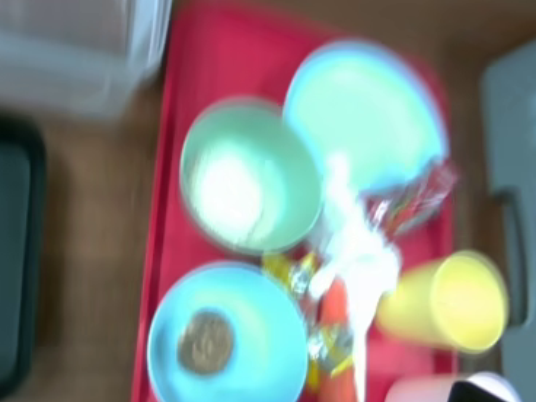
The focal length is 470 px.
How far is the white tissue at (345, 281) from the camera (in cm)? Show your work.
True span ≈ 7.0 cm
Edges: (311, 281), (395, 283)
Span in pixels = √((395 − 311)² + (283 − 281)²) = 84 px
Depth = focal length × true span / span in pixels = 470 × 7.0 / 84 = 39.2 cm
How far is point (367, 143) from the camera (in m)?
0.462
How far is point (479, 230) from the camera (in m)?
0.502
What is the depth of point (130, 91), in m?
0.324
